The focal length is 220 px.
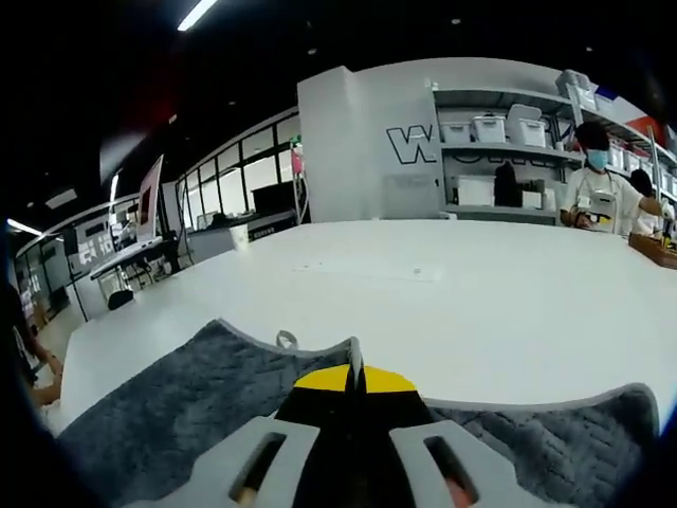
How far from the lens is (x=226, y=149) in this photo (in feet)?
13.049

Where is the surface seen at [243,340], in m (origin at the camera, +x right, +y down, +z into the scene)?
(-0.117, 0.082, 0.213)

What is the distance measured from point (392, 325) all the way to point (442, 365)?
0.081 m

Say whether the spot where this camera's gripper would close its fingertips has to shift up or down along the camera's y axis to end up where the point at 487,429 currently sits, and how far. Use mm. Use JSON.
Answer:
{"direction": "down", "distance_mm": 52}

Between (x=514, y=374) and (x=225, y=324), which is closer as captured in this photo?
(x=514, y=374)

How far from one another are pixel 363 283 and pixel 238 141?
495.8cm

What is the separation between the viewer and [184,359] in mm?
179

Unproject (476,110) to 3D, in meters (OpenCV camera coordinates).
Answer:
(1.364, -1.690, 1.714)

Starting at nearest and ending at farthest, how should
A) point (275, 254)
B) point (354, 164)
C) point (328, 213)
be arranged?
point (275, 254) < point (354, 164) < point (328, 213)

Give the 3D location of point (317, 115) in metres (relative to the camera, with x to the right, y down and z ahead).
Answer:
(-0.423, -1.871, 2.323)

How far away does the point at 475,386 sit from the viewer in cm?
13.8

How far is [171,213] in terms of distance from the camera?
174.26 inches

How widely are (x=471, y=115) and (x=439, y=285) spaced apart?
2501 mm

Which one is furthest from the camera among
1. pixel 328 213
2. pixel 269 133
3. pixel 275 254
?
pixel 269 133

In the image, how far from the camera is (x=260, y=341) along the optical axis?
21.3 centimetres

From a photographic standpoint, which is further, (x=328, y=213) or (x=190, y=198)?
(x=190, y=198)

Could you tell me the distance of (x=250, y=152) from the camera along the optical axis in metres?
3.777

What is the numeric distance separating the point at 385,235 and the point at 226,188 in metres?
4.997

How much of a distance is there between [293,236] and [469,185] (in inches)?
69.18

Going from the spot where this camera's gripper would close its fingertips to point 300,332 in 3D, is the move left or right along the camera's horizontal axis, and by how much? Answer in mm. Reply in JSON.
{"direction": "left", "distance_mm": 70}

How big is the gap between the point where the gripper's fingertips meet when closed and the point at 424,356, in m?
0.086

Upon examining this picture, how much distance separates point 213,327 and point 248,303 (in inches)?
4.06

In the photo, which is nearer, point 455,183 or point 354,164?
point 455,183

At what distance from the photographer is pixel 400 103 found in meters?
2.081

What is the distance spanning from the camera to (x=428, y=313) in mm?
251

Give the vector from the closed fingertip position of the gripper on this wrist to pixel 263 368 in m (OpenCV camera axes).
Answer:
(-0.090, 0.038, 0.047)

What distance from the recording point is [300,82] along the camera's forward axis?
86.78 inches
